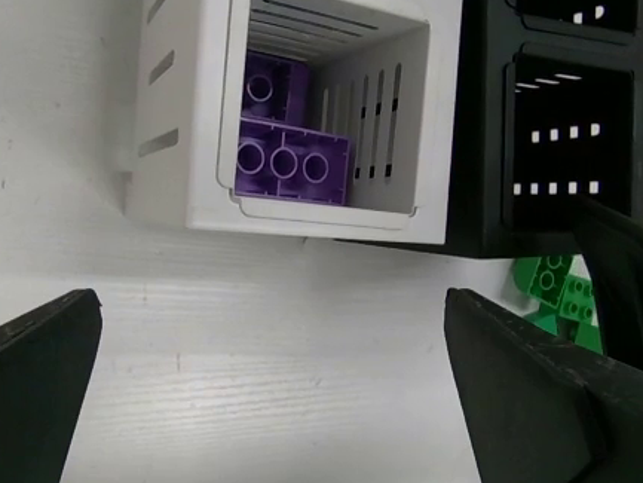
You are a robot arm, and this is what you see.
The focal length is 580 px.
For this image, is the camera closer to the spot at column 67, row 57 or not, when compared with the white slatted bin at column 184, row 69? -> Nope
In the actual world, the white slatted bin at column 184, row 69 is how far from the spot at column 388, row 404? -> It's about 26.6 cm.
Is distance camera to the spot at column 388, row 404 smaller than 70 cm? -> Yep
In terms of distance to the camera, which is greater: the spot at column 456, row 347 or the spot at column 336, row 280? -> The spot at column 336, row 280, I'd say.
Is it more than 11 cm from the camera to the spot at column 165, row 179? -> Yep
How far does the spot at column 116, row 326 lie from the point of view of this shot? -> Its depth is about 30.2 cm.
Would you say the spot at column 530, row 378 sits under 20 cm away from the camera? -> Yep
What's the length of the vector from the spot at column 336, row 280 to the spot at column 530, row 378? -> I'd say 26.2 cm.
